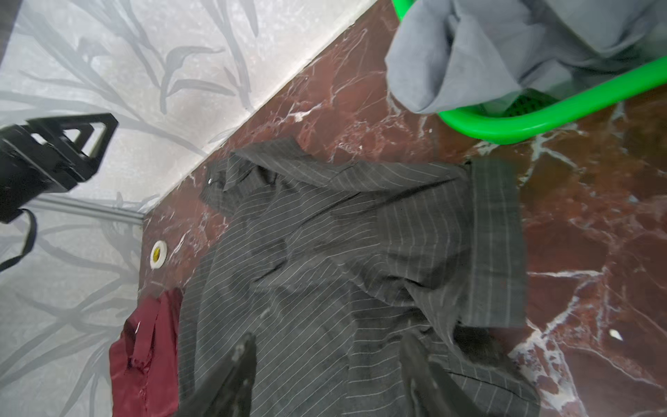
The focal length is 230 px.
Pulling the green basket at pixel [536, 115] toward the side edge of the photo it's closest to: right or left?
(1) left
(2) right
(2) right
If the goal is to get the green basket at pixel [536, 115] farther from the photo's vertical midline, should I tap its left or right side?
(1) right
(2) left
(2) left
